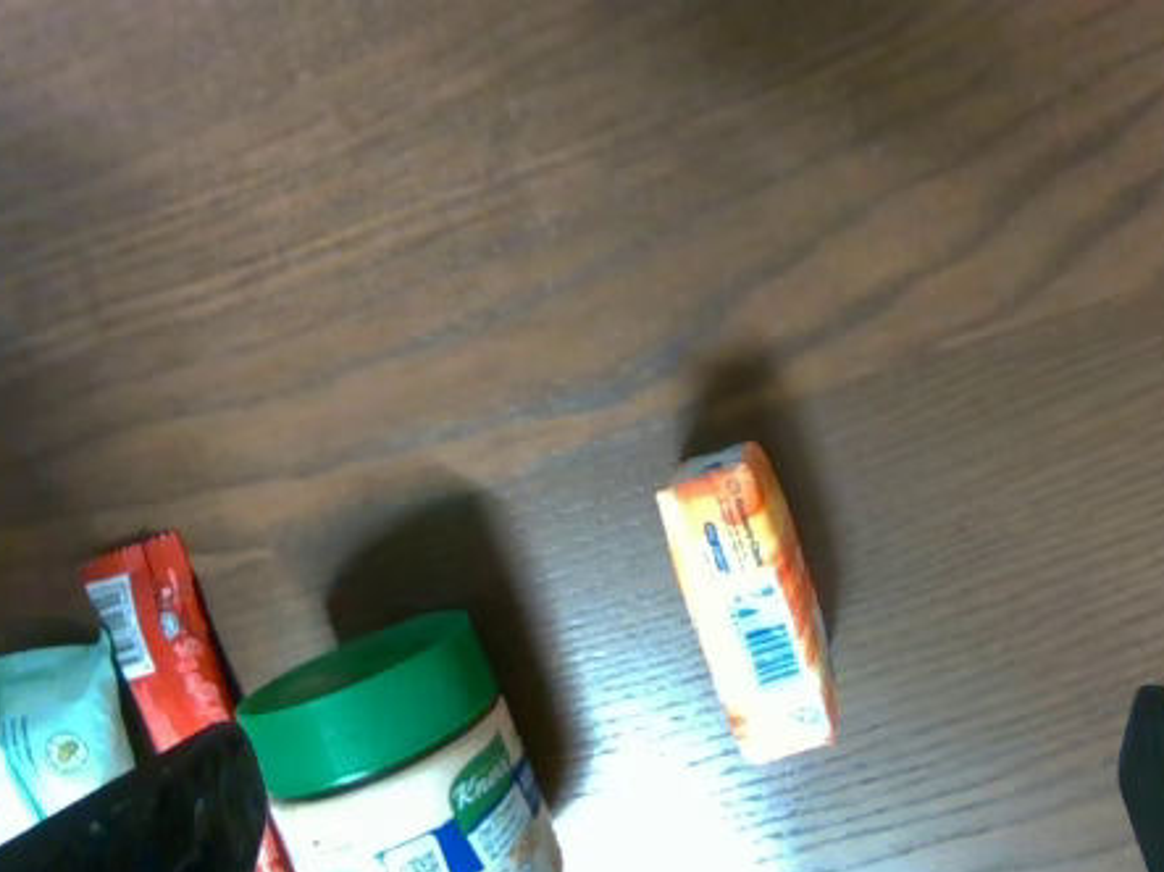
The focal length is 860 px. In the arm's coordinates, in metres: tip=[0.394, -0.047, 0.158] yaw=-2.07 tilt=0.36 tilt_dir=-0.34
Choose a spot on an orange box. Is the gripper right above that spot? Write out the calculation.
Orange box: pixel (739, 563)
Spot straight below the gripper: (700, 578)
Error right in the image ≈ 0.009 m
Error up in the image ≈ 0.004 m
Image right, in the arm's axes = (cos(yaw), sin(yaw)) = (cos(-2.07), sin(-2.07)) = (-0.479, -0.878)
Image up, in the arm's axes = (-sin(yaw), cos(yaw)) = (0.878, -0.479)
Move = error right × image right + error up × image up = 0.009 × (-0.479, -0.878) + 0.004 × (0.878, -0.479) = (-0.001, -0.010) m
Target = tip + move = (0.394, -0.047) + (-0.001, -0.010) = (0.393, -0.057) m
Distance to move = √((-0.001)² + (-0.010)²) = 0.010 m
Lined up (within 0.02 m)? 0.010 < 0.02, so yes
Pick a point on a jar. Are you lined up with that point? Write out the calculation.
Jar: pixel (405, 802)
Spot straight below the gripper: (700, 578)
Error right in the image ≈ -0.072 m
Error up in the image ≈ -0.055 m
Image right, in the arm's axes = (cos(yaw), sin(yaw)) = (cos(-2.07), sin(-2.07)) = (-0.479, -0.878)
Image up, in the arm's axes = (-sin(yaw), cos(yaw)) = (0.878, -0.479)
Move = error right × image right + error up × image up = -0.072 × (-0.479, -0.878) + (-0.055) × (0.878, -0.479) = (-0.014, 0.090) m
Target = tip + move = (0.394, -0.047) + (-0.014, 0.090) = (0.380, 0.043) m
Distance to move = √((-0.014)² + 0.090²) = 0.091 m
Lined up (within 0.02 m)? 0.091 ≥ 0.02, so no
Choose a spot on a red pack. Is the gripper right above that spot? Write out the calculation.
Red pack: pixel (137, 579)
Spot straight below the gripper: (700, 578)
Error right in the image ≈ -0.179 m
Error up in the image ≈ -0.013 m
Image right, in the arm's axes = (cos(yaw), sin(yaw)) = (cos(-2.07), sin(-2.07)) = (-0.479, -0.878)
Image up, in the arm's axes = (-sin(yaw), cos(yaw)) = (0.878, -0.479)
Move = error right × image right + error up × image up = -0.179 × (-0.479, -0.878) + (-0.013) × (0.878, -0.479) = (0.074, 0.163) m
Target = tip + move = (0.394, -0.047) + (0.074, 0.163) = (0.468, 0.116) m
Distance to move = √(0.074² + 0.163²) = 0.179 m
Lined up (within 0.02 m)? 0.179 ≥ 0.02, so no
